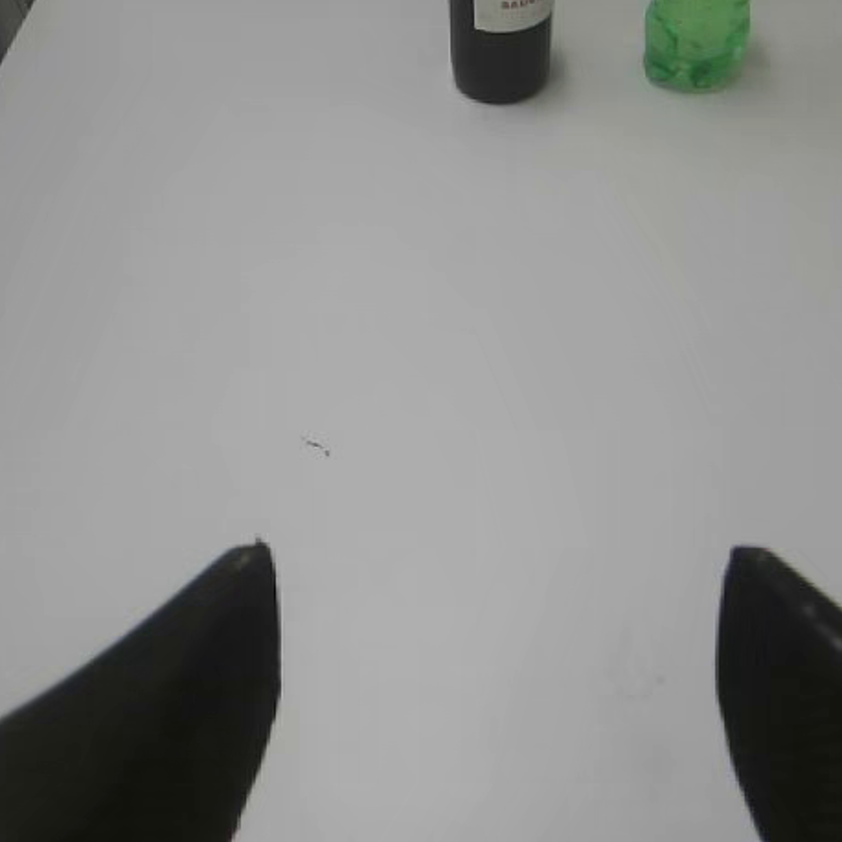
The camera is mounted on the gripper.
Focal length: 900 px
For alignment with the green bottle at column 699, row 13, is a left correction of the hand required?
no

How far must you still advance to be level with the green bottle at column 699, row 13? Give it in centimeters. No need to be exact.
Approximately 43 cm.

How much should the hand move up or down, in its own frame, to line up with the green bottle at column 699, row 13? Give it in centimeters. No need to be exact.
Up 8 cm.

